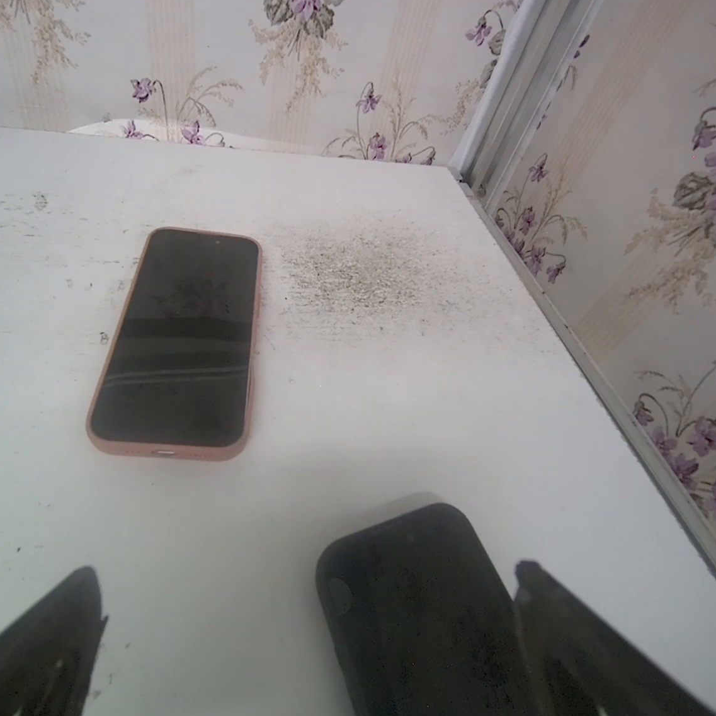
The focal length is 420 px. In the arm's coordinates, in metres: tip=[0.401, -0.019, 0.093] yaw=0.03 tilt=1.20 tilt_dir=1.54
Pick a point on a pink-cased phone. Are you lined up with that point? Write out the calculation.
Pink-cased phone: pixel (109, 446)
Going straight down, the gripper lands at: (266, 656)
Error right in the image ~ -0.076 m
Error up in the image ~ 0.070 m
Image right, in the arm's axes = (cos(yaw), sin(yaw)) = (cos(0.03), sin(0.03)) = (1.000, 0.030)
Image up, in the arm's axes = (-sin(yaw), cos(yaw)) = (-0.030, 1.000)
Move = error right * image right + error up * image up = -0.076 * (1.000, 0.030) + 0.070 * (-0.030, 1.000) = (-0.078, 0.068) m
Target = tip + move = (0.401, -0.019) + (-0.078, 0.068) = (0.323, 0.049) m
Length of the move = sqrt((-0.078)**2 + 0.068**2) = 0.103 m
Lined up (within 0.02 m)? 0.103 >= 0.02, so no
